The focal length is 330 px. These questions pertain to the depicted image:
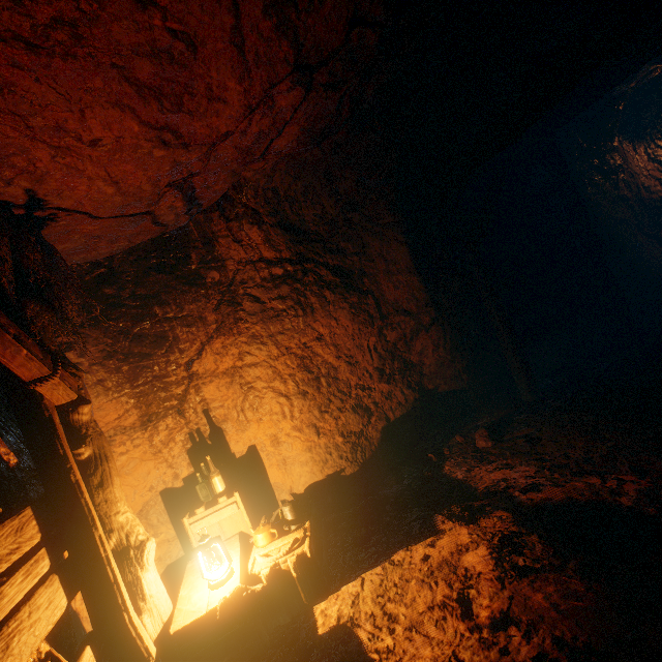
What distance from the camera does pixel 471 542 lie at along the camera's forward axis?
2.96m

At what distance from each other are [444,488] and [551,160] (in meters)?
6.27

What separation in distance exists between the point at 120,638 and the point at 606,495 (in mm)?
4266

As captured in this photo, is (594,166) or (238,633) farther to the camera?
(594,166)

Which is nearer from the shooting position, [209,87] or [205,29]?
[205,29]

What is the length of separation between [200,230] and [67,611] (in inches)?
161

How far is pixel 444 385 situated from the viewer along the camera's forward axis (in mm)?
6074

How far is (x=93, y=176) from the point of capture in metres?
2.98

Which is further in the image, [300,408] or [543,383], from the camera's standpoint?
[543,383]

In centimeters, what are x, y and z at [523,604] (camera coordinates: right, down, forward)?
(134, 190, 230)

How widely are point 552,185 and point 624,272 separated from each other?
8.25ft

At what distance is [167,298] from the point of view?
15.7 feet

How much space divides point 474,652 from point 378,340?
389 cm

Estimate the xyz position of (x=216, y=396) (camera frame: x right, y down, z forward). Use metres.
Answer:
(-1.66, 0.96, 4.82)

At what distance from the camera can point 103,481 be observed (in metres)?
2.85

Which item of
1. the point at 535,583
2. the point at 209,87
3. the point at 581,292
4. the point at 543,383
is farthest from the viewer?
the point at 581,292

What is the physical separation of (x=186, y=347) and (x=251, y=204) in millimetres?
2211

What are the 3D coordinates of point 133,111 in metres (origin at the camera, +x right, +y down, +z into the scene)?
(-1.52, -1.69, 2.55)

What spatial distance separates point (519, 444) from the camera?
452 centimetres

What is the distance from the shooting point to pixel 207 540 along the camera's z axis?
3.04m

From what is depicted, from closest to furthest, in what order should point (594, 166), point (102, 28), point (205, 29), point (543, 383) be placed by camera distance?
point (102, 28) → point (205, 29) → point (543, 383) → point (594, 166)

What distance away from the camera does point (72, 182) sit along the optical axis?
2959mm

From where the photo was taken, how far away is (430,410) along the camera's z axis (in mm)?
5984
